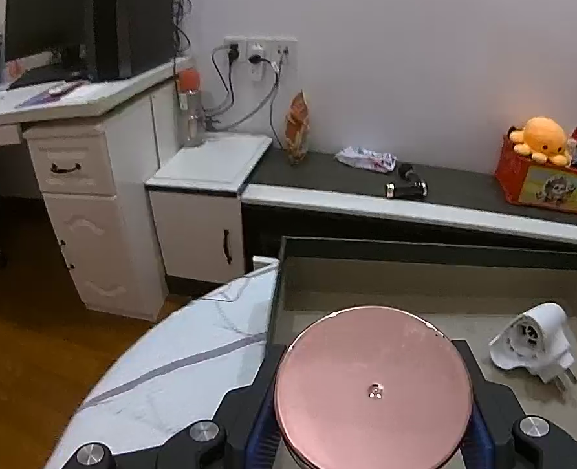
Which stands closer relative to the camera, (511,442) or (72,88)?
(511,442)

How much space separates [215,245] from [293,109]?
47.9 cm

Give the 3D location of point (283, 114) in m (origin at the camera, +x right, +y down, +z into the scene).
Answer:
(-0.026, -0.409, 1.328)

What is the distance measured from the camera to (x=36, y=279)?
140.0 centimetres

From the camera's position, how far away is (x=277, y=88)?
4.211ft

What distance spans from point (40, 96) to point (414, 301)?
117.1 centimetres

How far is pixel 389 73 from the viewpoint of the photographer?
1.178 m

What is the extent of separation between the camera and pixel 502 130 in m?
1.185

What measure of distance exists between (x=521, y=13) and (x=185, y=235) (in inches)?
49.93

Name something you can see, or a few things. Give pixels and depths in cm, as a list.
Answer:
- dark open box [541, 257]: 29.6 cm
- round rose-gold tin [371, 398]: 8.1 cm
- low dark shelf [438, 196]: 111.7 cm
- desk [49, 109]: 86.3 cm
- white plug adapter [535, 346]: 23.9 cm

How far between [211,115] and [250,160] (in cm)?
29.2

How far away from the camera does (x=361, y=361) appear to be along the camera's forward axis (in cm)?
8.7

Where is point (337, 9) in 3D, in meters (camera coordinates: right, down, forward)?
(0.124, -0.706, 1.100)

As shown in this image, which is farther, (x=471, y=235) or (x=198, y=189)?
(x=198, y=189)

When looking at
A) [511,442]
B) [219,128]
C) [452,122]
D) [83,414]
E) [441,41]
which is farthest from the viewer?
[219,128]

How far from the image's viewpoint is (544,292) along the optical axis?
30.7 centimetres

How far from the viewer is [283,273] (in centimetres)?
29.9

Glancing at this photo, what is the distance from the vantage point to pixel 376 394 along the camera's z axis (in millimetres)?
82
